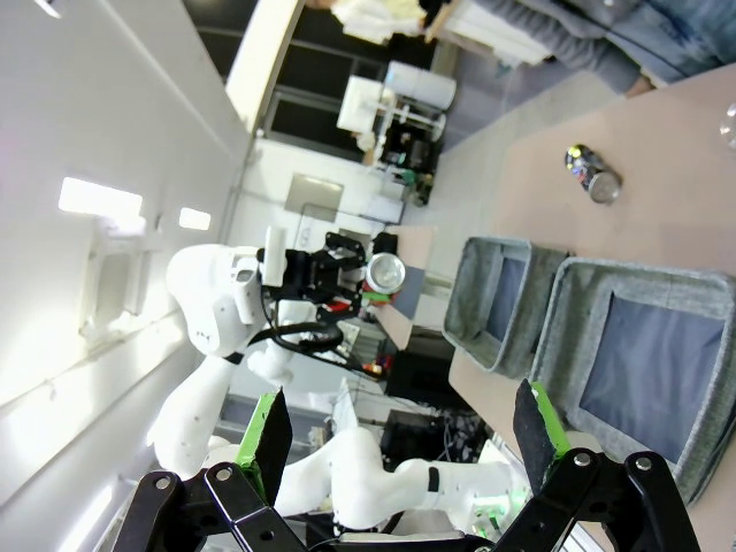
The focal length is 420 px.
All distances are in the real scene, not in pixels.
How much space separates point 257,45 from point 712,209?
4.985 meters

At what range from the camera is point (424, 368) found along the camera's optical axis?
6.224 feet

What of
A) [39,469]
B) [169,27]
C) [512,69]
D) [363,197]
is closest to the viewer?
[39,469]

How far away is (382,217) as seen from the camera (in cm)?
545.9

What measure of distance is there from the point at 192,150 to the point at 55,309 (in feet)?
7.265

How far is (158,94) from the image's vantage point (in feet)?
9.029

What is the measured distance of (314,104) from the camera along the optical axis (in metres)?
4.995

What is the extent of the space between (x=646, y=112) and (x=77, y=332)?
297.5cm

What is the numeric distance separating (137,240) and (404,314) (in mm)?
2276

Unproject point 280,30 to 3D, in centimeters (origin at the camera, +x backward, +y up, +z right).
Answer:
(-416.2, 293.5, -99.1)

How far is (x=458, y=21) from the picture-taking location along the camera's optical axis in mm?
2241

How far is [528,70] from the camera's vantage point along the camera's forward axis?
276.8 cm

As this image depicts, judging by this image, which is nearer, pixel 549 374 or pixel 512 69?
pixel 549 374

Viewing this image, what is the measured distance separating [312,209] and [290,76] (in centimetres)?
177.0

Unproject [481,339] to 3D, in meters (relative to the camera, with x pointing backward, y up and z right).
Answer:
(-0.855, -0.110, 0.238)

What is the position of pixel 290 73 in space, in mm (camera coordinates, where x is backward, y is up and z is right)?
(-4829, 2702, -963)

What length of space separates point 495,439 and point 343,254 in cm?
66.8

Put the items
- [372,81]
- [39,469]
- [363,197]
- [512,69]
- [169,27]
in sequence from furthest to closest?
1. [363,197]
2. [372,81]
3. [512,69]
4. [169,27]
5. [39,469]

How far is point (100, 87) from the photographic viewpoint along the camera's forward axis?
202.0 centimetres

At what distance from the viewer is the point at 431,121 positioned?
482.2cm

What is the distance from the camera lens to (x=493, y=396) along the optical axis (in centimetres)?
77.3

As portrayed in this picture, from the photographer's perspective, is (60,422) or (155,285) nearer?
(60,422)

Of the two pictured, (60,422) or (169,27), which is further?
(169,27)
